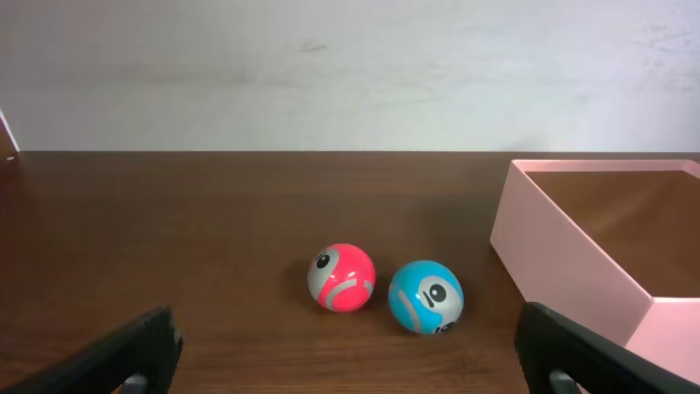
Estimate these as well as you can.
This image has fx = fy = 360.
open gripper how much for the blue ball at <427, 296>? 0.057 m
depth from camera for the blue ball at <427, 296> 0.266 m
